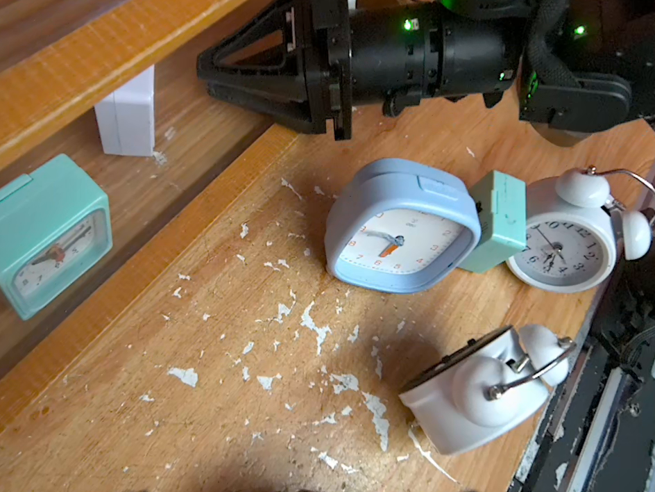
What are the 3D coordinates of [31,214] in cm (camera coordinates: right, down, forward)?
(-13.1, -1.3, 19.7)

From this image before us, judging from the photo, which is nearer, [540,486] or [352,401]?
[352,401]

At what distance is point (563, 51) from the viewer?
0.936 ft

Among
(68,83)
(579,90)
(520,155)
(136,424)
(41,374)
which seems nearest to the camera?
(68,83)

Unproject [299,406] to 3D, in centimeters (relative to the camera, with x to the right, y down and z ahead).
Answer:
(-1.9, 9.9, 30.6)

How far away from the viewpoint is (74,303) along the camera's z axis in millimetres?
262

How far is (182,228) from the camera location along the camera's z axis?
0.937 feet

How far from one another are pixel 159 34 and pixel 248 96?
0.556 ft

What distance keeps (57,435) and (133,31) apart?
200mm

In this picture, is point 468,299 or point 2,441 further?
point 468,299

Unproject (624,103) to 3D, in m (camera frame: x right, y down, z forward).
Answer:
(0.174, -0.078, 0.290)

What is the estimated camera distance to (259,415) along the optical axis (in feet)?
0.959

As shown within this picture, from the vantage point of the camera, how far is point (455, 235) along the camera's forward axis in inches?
12.59

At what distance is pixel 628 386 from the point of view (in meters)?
0.458

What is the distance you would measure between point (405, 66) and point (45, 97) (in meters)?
0.224

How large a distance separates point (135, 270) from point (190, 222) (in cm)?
4.5

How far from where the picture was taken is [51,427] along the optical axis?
0.240 metres

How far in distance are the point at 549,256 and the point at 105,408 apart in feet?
1.149

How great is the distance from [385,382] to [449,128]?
0.245 m

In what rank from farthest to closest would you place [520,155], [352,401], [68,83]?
1. [520,155]
2. [352,401]
3. [68,83]

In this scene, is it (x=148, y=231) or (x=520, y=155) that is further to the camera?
(x=520, y=155)

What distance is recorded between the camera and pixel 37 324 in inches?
9.86

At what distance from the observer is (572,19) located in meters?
0.279
